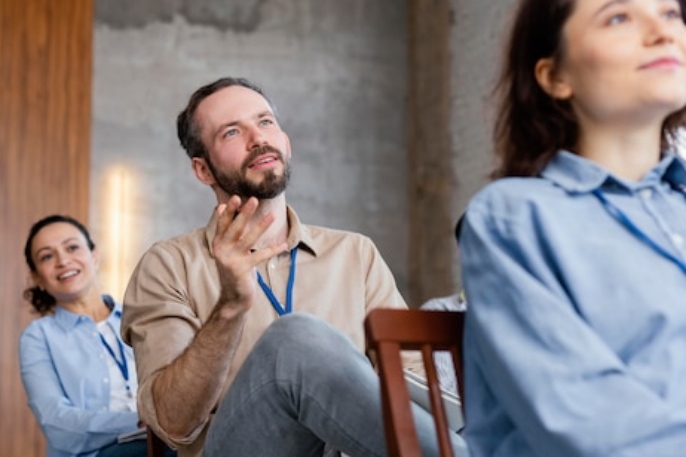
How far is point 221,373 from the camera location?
1.84 m

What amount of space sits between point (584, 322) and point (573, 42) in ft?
1.15

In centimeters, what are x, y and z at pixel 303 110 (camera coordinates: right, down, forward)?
(-27, -80, 777)

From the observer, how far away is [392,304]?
87.0 inches

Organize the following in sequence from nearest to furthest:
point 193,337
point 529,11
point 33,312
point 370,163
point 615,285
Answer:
point 615,285 → point 529,11 → point 193,337 → point 33,312 → point 370,163

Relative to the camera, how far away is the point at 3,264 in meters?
6.37

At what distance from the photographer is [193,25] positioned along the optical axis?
25.0 feet

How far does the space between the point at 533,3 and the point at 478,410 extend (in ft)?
1.62

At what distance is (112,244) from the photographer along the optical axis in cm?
714

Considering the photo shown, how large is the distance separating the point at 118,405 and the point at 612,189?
2.38 meters

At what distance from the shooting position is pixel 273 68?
305 inches

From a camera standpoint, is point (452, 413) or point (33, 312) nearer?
point (452, 413)

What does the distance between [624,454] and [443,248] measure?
22.0ft

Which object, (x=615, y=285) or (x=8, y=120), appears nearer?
(x=615, y=285)

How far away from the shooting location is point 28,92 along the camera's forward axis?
6.58 metres

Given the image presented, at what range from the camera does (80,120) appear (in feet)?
21.7

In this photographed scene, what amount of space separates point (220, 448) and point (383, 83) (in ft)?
21.2

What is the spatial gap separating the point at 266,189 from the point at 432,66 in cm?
601

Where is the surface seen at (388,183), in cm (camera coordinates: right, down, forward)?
(32, -31, 793)

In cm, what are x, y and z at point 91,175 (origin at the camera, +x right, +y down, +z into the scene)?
(-159, -33, 723)

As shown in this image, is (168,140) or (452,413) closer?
(452,413)

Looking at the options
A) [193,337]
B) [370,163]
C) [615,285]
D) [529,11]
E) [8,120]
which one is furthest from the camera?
[370,163]

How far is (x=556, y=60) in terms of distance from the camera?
4.39ft
